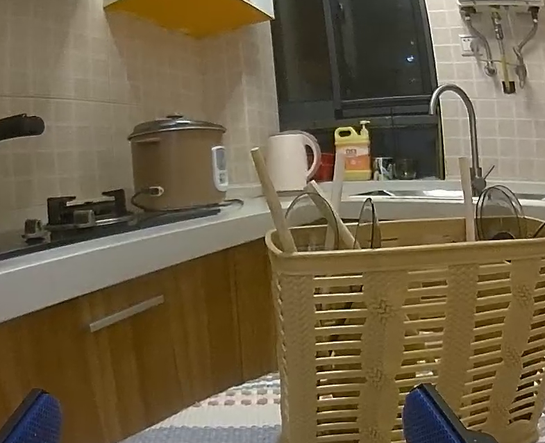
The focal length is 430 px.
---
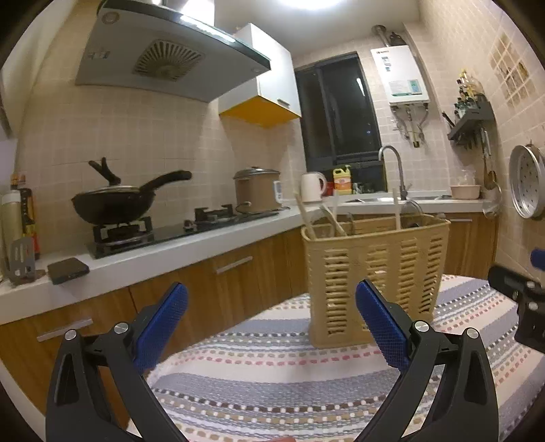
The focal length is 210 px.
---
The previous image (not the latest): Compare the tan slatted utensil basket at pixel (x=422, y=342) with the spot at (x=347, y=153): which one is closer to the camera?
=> the tan slatted utensil basket at pixel (x=422, y=342)
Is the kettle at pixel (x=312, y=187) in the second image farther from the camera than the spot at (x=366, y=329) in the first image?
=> yep
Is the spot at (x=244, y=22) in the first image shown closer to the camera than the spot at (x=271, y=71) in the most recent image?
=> nope
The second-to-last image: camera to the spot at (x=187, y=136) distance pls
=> 43.0 inches
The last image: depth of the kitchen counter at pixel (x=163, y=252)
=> 15.7 inches
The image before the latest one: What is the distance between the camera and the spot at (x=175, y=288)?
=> 25.5 inches
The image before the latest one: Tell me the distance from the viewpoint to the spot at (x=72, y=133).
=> 44.2 inches
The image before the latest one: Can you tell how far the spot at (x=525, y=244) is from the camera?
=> 8.0 inches
